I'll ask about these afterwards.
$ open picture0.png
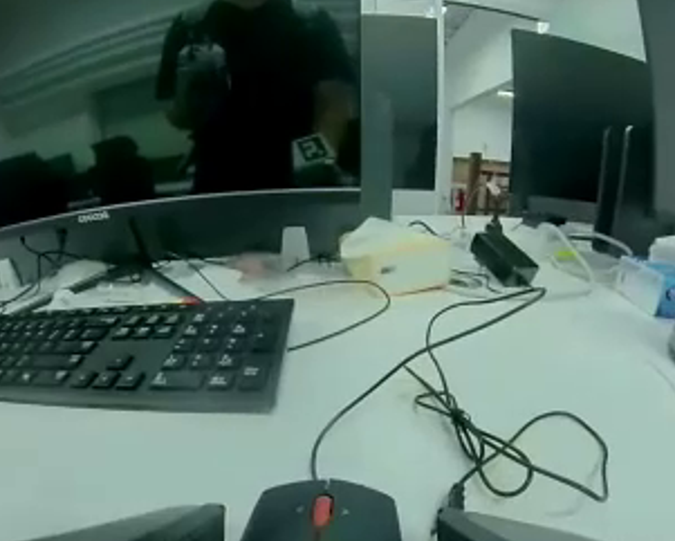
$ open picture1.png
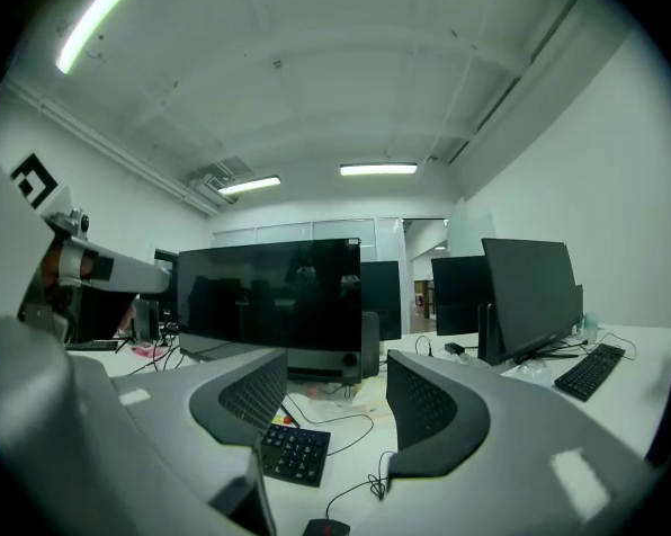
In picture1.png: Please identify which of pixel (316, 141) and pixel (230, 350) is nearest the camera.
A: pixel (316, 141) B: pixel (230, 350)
B: pixel (230, 350)
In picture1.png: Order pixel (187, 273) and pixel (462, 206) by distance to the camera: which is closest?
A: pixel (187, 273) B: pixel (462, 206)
A: pixel (187, 273)
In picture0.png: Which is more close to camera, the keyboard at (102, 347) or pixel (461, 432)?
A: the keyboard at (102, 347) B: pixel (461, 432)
B: pixel (461, 432)
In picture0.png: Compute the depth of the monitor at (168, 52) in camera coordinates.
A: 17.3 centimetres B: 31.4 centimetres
B: 31.4 centimetres
